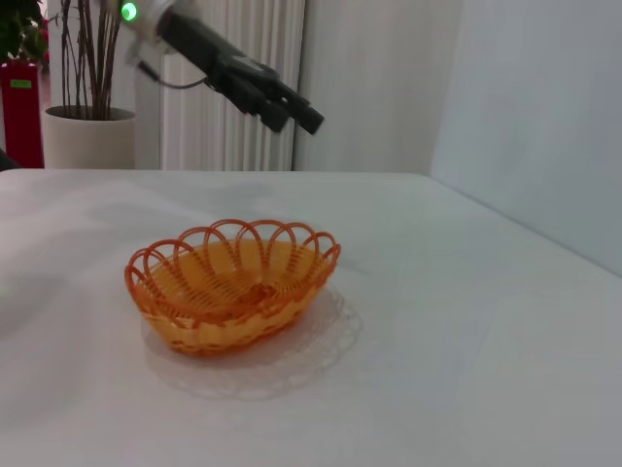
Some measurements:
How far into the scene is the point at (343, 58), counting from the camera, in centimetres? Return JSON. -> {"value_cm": 149.2}
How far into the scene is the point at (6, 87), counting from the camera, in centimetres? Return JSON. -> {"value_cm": 265.0}
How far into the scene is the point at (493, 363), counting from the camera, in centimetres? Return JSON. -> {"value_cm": 40.2}
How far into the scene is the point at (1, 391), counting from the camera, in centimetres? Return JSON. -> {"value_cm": 32.3}
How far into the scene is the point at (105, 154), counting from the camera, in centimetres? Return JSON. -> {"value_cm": 198.8}
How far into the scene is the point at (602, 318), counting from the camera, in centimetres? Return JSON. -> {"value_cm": 48.8}
